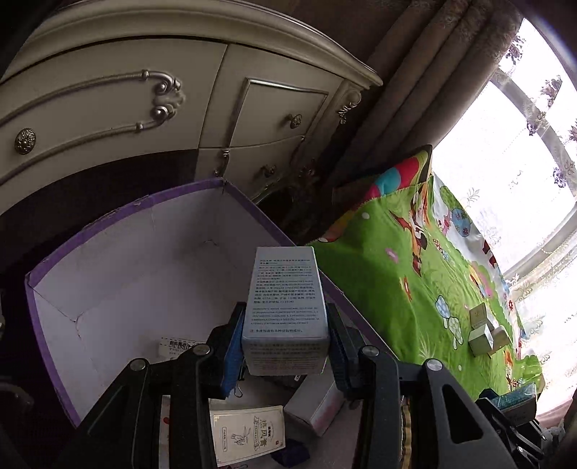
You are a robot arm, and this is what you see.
Give an estimate of the distance between the purple-edged cardboard box at pixel x=163, y=266 and the white box at pixel x=285, y=331. Use centimeters. Answer: Roughly 22.6 cm.
I'm curious how wide the white box at pixel x=285, y=331 is. Use centimeters. Answer: Probably around 4.0 cm.
what depth is the white box at pixel x=285, y=331 at
Use centimeters. Answer: It's roughly 9.7 cm from the lens.
Work out how far the purple-edged cardboard box at pixel x=163, y=266 is from the camera's viewpoint. Use centimeters. Answer: The purple-edged cardboard box at pixel x=163, y=266 sits about 25.9 cm away.
